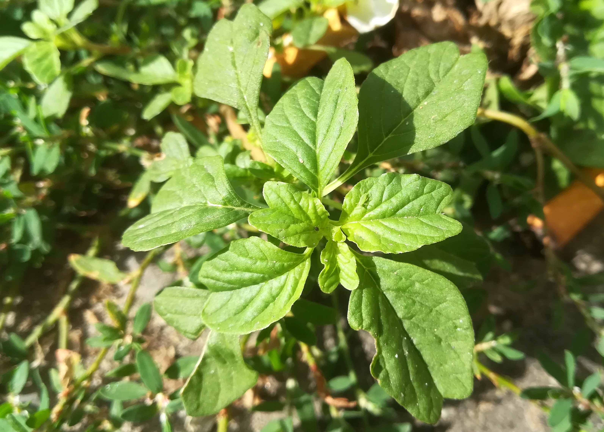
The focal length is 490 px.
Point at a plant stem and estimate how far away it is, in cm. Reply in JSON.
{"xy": [104, 351], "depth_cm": 18.1}
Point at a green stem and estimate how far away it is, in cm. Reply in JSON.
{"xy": [61, 302], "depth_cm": 20.4}
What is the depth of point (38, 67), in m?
0.167
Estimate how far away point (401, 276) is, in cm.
12.6
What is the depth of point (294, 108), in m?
0.130
